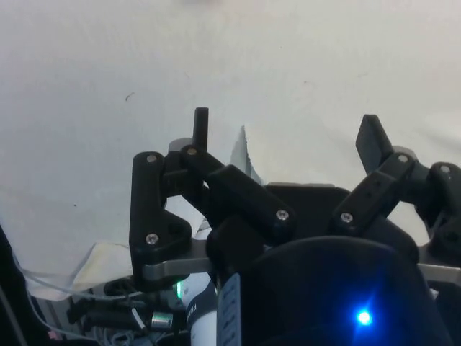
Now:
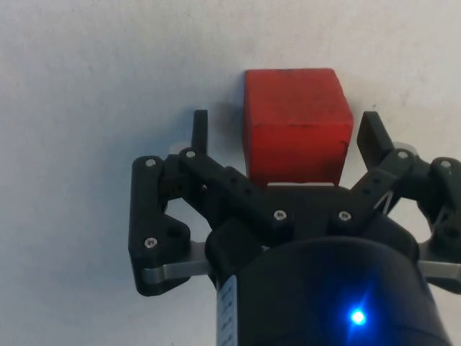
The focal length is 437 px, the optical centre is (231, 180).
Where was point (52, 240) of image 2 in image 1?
[69, 61]
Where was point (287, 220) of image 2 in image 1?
moved
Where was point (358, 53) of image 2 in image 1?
out of view
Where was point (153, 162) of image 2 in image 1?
moved
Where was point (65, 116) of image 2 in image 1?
out of view
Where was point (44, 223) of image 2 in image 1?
[65, 45]
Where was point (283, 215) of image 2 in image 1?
moved
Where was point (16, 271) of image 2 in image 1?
[44, 89]
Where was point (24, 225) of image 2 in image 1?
[52, 46]
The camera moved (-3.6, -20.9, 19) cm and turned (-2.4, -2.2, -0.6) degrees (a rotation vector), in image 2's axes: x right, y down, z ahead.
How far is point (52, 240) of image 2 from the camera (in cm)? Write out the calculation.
In image 1: (69, 61)
Lens distortion: small
Corrected for the turn = (69, 61) rotated by (2.4, 2.2, 0.6) degrees = (87, 41)
Parallax in y = 41 - 240 = -199 px
Pixels from centre = 41 - 180 = -139 px
Depth = (focal length * move down - pixels from centre * move ahead) / parallax = (437 * (-20.9) - (-139) * 19) / (-199) = (-9133.3 - (-2641)) / (-199) = -6492.3 / (-199) = 32.6 cm
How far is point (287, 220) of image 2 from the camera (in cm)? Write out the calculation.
In image 1: it moved, so can't triangulate
Depth ≈ 13.5 cm
